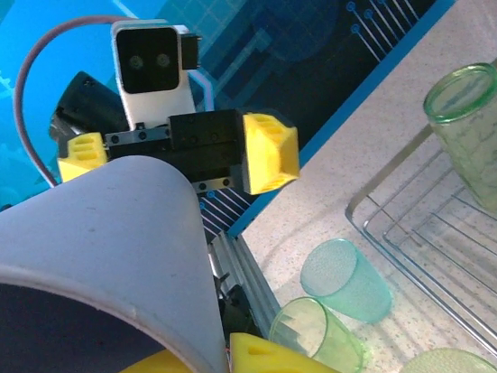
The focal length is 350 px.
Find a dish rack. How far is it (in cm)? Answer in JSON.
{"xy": [427, 225], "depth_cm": 45.1}
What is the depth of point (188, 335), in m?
0.062
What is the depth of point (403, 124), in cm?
59.1
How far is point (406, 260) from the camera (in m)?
0.446
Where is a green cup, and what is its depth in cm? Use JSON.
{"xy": [305, 327], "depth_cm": 40.7}
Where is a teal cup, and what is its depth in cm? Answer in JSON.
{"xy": [339, 277], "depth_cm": 38.2}
